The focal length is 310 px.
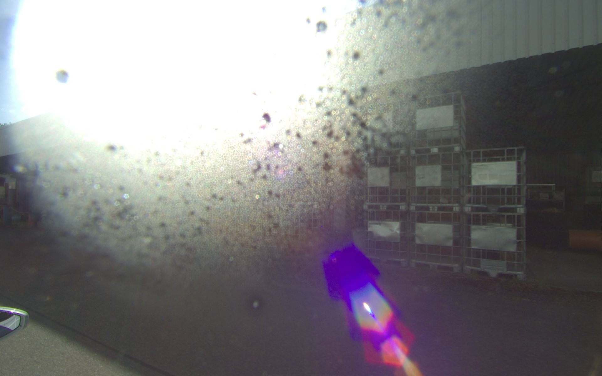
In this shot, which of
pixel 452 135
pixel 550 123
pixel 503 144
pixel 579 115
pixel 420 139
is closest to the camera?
pixel 420 139

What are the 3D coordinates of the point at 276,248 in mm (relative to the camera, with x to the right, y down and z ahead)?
(-657, 1402, 8219)

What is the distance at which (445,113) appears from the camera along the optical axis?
241 inches

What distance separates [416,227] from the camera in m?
6.54

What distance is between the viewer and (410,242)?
7.95m

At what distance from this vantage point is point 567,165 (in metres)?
16.2

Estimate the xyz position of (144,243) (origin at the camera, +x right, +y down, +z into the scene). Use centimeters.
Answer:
(-510, 155, 1003)

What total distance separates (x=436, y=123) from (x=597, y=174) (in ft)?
32.5

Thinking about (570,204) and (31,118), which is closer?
(570,204)

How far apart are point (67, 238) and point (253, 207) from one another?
25.3 feet

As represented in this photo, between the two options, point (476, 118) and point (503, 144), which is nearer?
point (476, 118)

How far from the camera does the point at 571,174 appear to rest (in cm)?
1607

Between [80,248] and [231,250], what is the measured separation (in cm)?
443

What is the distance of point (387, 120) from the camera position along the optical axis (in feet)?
22.1

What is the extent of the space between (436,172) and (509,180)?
4.05 feet

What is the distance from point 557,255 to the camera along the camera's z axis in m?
8.27

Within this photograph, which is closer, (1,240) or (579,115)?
(1,240)

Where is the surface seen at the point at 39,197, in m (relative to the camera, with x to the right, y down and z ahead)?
(-19.06, 0.25, 22.45)

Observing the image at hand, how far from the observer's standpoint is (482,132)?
47.6 ft

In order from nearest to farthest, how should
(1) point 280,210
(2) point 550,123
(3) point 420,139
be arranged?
(3) point 420,139, (1) point 280,210, (2) point 550,123

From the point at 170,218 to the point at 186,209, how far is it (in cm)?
115

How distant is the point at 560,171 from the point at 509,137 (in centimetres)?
531

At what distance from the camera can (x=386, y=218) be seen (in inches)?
311
